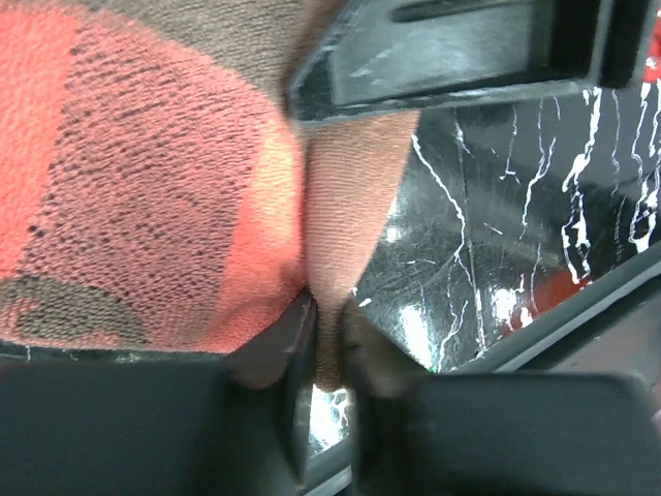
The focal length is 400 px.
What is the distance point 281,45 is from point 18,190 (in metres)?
0.07

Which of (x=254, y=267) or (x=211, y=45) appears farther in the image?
(x=254, y=267)

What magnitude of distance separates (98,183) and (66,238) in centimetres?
1.5

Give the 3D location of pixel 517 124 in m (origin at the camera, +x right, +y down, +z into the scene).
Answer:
(0.083, -0.057, 0.179)

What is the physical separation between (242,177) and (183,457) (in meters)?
0.09

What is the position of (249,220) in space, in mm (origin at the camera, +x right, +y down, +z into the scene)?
(-24, -9, 117)

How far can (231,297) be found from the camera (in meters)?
0.12

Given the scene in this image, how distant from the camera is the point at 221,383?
40mm

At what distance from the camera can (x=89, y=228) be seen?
99 mm

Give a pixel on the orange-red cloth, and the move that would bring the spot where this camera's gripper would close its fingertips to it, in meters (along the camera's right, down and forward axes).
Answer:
[155,207], offset (-0.044, -0.031, -0.045)

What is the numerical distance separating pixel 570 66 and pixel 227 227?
10.2 cm

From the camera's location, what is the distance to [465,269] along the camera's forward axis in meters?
0.19

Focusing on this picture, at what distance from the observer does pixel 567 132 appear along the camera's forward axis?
0.19 metres

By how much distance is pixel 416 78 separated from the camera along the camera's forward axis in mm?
109

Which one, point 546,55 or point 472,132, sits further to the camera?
point 472,132

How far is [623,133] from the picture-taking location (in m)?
0.21

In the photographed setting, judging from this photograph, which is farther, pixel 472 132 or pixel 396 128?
pixel 472 132

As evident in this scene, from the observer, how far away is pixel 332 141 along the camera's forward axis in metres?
0.12
